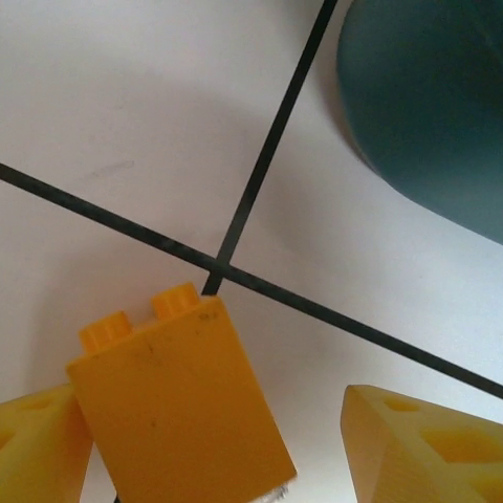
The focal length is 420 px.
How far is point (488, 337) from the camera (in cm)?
12.4
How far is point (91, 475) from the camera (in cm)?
10.2
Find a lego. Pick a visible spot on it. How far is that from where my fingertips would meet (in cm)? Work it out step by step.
Where the fingertips would meet: at (218, 404), depth ~ 9.4 cm
Lego: at (177, 414), depth ~ 7.6 cm
Forward = object depth - fingertip depth = 7.6 - 9.4 = -1.8 cm
Right of the fingertips ~ -0.8 cm
Down from the fingertips ~ -0.5 cm
Distance = sqrt(forward**2 + right**2 + down**2) = sqrt((-1.8)**2 + (-0.8)**2 + (-0.5)**2) = 2.0 cm
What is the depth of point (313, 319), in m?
0.115
